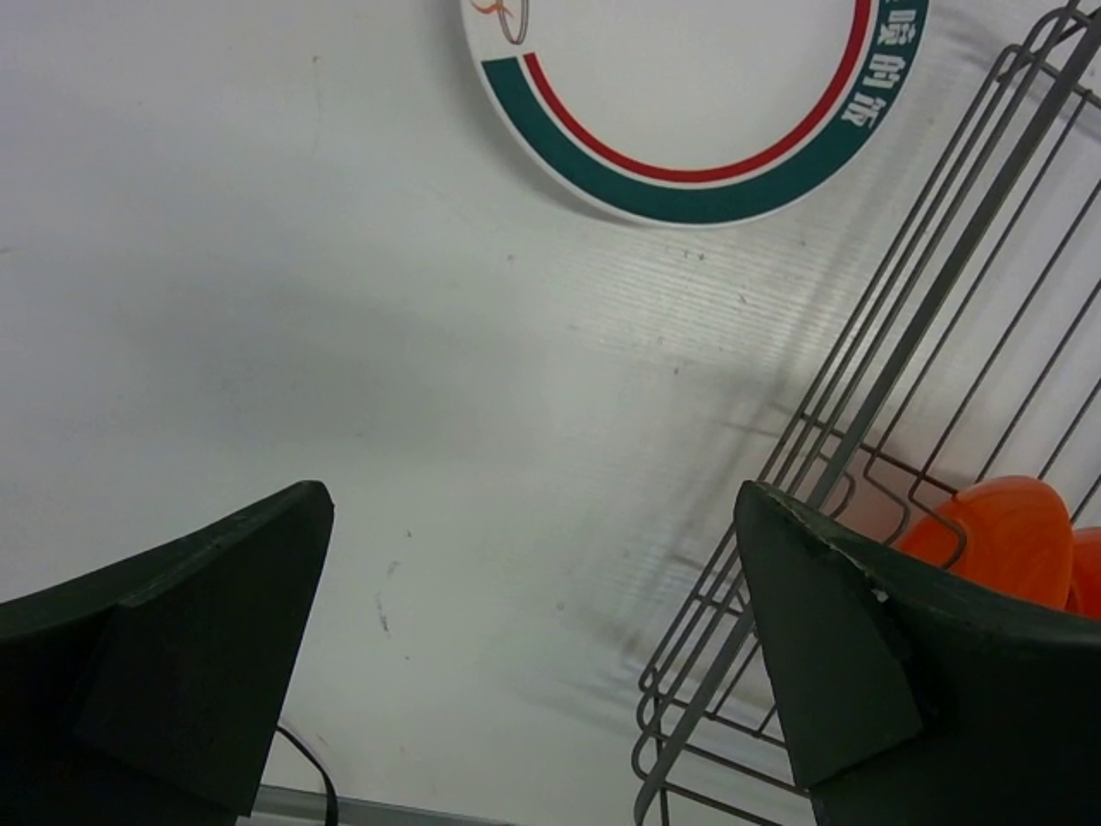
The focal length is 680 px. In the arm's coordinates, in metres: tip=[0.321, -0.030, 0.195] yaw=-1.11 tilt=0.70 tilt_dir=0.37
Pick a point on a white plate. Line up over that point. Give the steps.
White plate: at (697, 112)
Going straight down, the gripper lands at: (516, 382)
Error right in the picture ≈ 0.084 m
Error up in the picture ≈ 0.125 m
Picture right, in the arm's axes = (cos(yaw), sin(yaw)) = (cos(-1.11), sin(-1.11)) = (0.445, -0.896)
Picture up, in the arm's axes = (-sin(yaw), cos(yaw)) = (0.896, 0.445)
Move = error right * picture right + error up * picture up = 0.084 * (0.445, -0.896) + 0.125 * (0.896, 0.445) = (0.149, -0.020) m
New position = tip + move = (0.321, -0.030) + (0.149, -0.020) = (0.470, -0.050) m
Distance to move = sqrt(0.149^2 + (-0.020)^2) = 0.150 m
Lined up already (within 0.02 m)? 0.150 >= 0.02, so no
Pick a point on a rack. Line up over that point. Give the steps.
Rack: at (957, 379)
Going straight down, the gripper lands at: (516, 382)
Error right in the picture ≈ 0.231 m
Error up in the picture ≈ -0.002 m
Picture right, in the arm's axes = (cos(yaw), sin(yaw)) = (cos(-1.11), sin(-1.11)) = (0.445, -0.896)
Picture up, in the arm's axes = (-sin(yaw), cos(yaw)) = (0.896, 0.445)
Move = error right * picture right + error up * picture up = 0.231 * (0.445, -0.896) + (-0.002) * (0.896, 0.445) = (0.101, -0.208) m
New position = tip + move = (0.321, -0.030) + (0.101, -0.208) = (0.422, -0.238) m
Distance to move = sqrt(0.101^2 + (-0.208)^2) = 0.231 m
Lined up already (within 0.02 m)? 0.231 >= 0.02, so no
